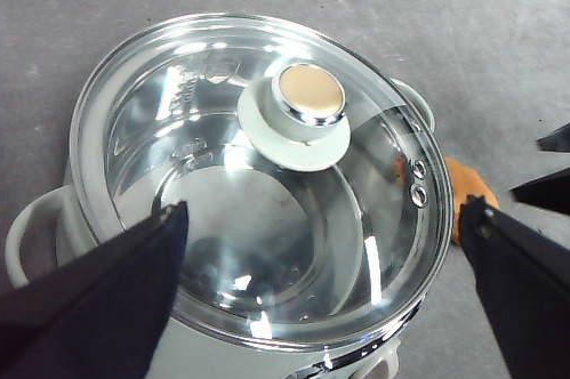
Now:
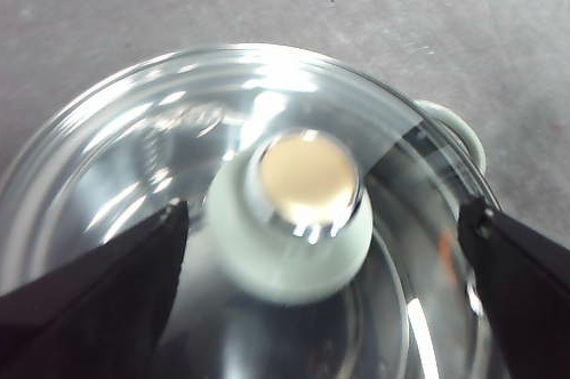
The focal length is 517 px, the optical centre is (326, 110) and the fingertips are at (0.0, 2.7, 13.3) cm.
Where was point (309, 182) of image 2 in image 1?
[311, 94]
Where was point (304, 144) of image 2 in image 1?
[311, 70]
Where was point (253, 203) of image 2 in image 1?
[274, 104]
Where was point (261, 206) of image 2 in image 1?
[280, 103]
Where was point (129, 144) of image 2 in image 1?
[167, 80]
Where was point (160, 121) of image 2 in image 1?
[190, 65]
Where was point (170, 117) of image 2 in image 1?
[198, 64]
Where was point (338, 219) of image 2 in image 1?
[328, 119]
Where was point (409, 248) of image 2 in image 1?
[365, 184]
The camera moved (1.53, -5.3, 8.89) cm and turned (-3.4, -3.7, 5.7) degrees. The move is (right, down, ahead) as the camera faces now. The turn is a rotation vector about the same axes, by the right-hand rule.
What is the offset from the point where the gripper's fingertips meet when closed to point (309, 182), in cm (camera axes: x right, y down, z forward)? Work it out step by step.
In image 1: (311, 94)
Lens distortion: small
Corrected for the turn = (311, 94) rotated by (3.4, 3.7, -5.7) degrees = (341, 63)
Parallax in y = 63 - 182 = -119 px
Pixels from centre = 63 - 110 = -47 px
Depth = (focal length * move down - pixels from centre * move ahead) / parallax = (517 * (-5.3) - (-47) * 8.89) / (-119) = (-2740.1 - (-417.83)) / (-119) = -2322.27 / (-119) = 19.5 cm
Right of the camera = (x - centre x) * depth / focal length = (309 - 326) * 19.5 / 517 = -0.6 cm
Down from the camera = (y - centre y) * depth / focal length = (182 - 110) * 19.5 / 517 = 2.7 cm
From the fingertips = (right, down, depth) - fingertips = (-0.6, 2.7, 19.5) - (0.0, 2.7, 13.3) = (-0.6, 0.0, 6.2) cm
Would closing now pinch that exact spot? no
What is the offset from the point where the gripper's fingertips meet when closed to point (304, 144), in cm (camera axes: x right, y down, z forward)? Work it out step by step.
In image 1: (311, 70)
Lens distortion: small
Corrected for the turn = (311, 70) rotated by (3.4, 3.7, -5.7) degrees = (339, 39)
Parallax in y = 39 - 144 = -105 px
Pixels from centre = 39 - 110 = -71 px
Depth = (focal length * move down - pixels from centre * move ahead) / parallax = (517 * (-5.3) - (-71) * 8.89) / (-105) = (-2740.1 - (-631.19)) / (-105) = -2108.91 / (-105) = 20.1 cm
Right of the camera = (x - centre x) * depth / focal length = (304 - 326) * 20.1 / 517 = -0.9 cm
Down from the camera = (y - centre y) * depth / focal length = (144 - 110) * 20.1 / 517 = 1.3 cm
From the fingertips = (right, down, depth) - fingertips = (-0.9, 1.3, 20.1) - (0.0, 2.7, 13.3) = (-0.9, -1.4, 6.8) cm
Would closing now pinch that exact spot? no
